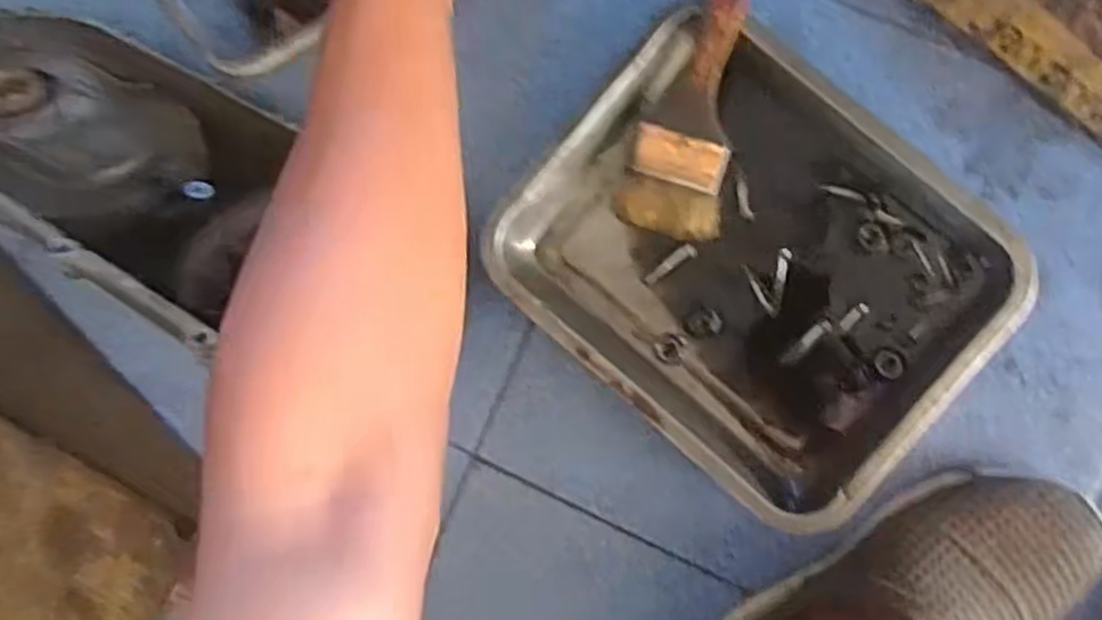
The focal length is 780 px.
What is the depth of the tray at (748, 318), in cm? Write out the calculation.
Opposite edges: (580, 116), (936, 423)
Physical span: about 31.4 cm
Span in pixels = sqrt((936 - 580)^2 + (423 - 116)^2) = 470 px
Distance = focal length * physical span / span in pixels = 780 * 31.4 / 470 = 52.1 cm
